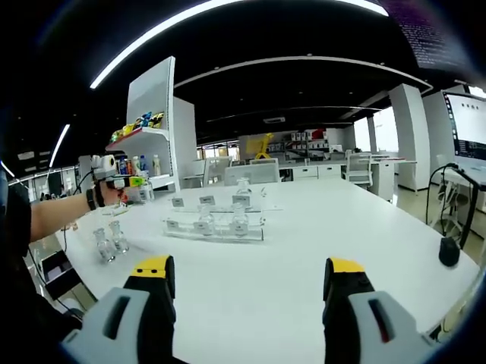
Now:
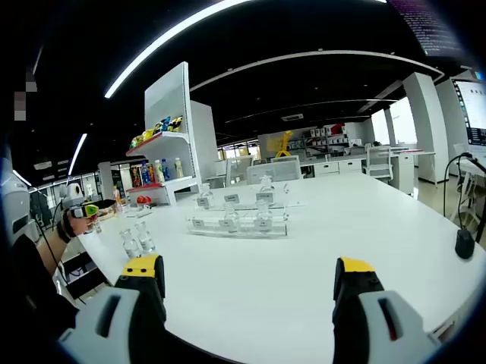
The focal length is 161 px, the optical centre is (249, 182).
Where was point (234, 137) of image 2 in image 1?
[214, 137]
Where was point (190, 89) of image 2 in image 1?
[175, 85]
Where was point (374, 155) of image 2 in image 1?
[355, 161]
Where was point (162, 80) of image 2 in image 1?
[148, 73]
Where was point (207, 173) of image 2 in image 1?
[185, 172]
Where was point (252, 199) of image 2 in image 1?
[228, 202]
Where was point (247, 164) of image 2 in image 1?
[225, 164]
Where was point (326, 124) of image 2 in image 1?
[307, 129]
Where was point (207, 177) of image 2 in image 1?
[185, 176]
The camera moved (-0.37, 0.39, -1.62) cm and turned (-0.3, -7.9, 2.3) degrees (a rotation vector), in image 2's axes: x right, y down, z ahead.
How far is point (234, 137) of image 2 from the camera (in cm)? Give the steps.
In image 1: (214, 137)
Lens distortion: small
Corrected for the turn = (214, 137) rotated by (0.3, 7.9, -2.3) degrees = (235, 138)
Shift in x = 235 - 234 = 1 px, too small to triangulate
Depth: about 600.0 cm
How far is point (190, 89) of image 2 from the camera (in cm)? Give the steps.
In image 1: (175, 85)
Lens distortion: too large to triangulate
Depth: about 290.7 cm
